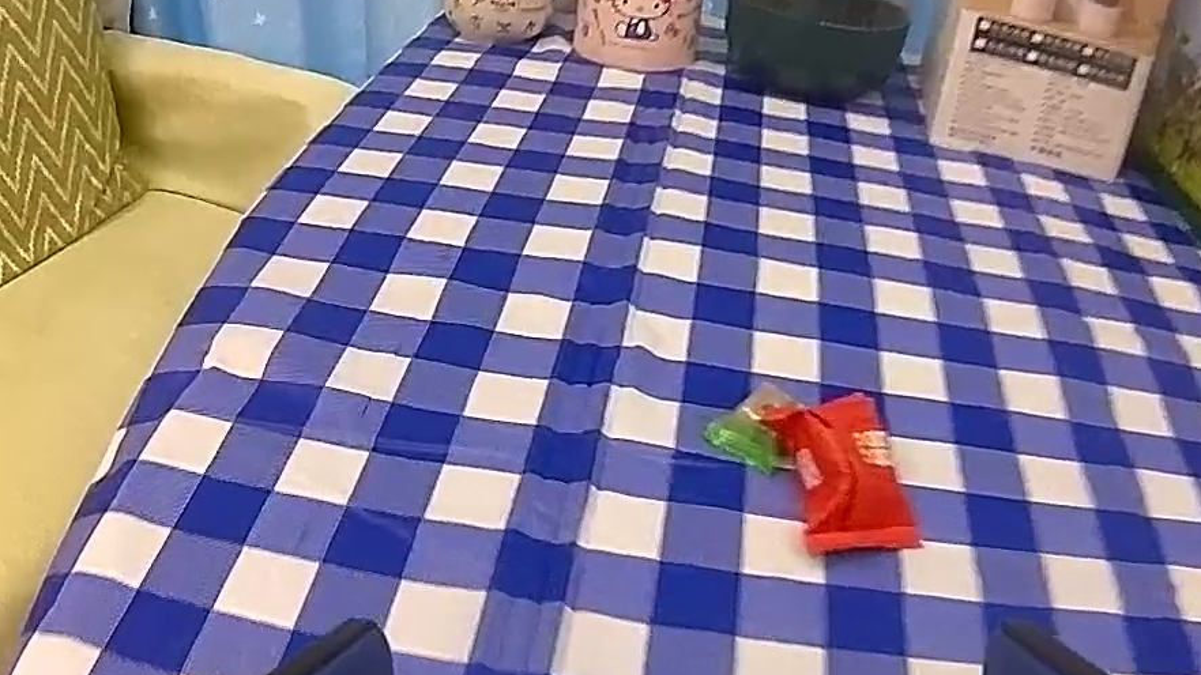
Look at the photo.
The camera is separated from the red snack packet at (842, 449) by 0.349 m.
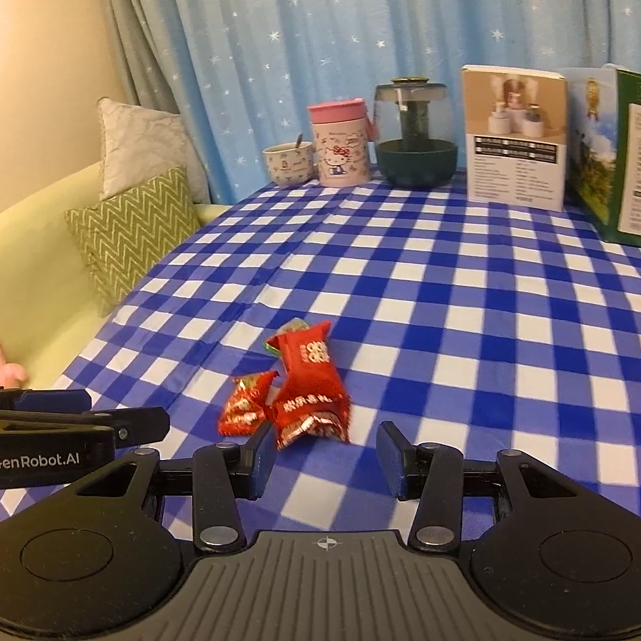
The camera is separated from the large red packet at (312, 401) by 0.213 m.
